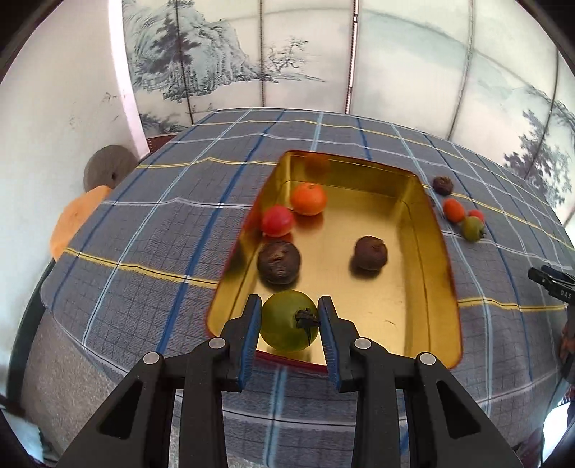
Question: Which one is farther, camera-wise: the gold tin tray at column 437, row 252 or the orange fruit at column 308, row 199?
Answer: I think the orange fruit.

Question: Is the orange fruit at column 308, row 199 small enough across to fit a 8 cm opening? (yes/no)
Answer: yes

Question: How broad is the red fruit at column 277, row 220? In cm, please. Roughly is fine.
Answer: The red fruit at column 277, row 220: about 4 cm.

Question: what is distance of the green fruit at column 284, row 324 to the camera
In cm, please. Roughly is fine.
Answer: Somewhere near 12 cm.

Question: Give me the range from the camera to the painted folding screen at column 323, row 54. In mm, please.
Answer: Roughly 674 mm from the viewpoint.

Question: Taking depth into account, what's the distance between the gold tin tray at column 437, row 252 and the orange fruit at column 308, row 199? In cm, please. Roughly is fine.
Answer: About 14 cm.

